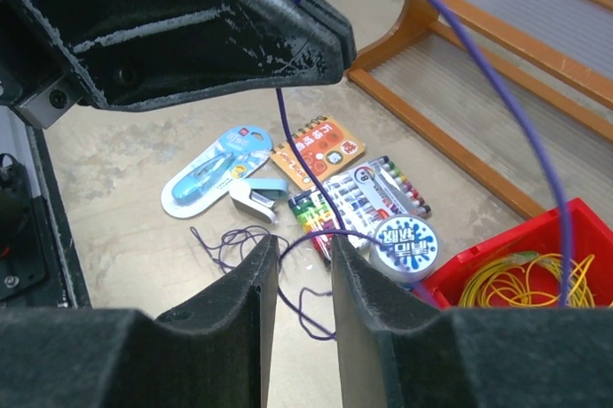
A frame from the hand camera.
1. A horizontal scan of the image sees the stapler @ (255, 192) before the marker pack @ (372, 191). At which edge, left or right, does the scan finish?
right
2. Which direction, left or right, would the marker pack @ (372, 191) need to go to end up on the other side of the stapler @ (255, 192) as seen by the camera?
left
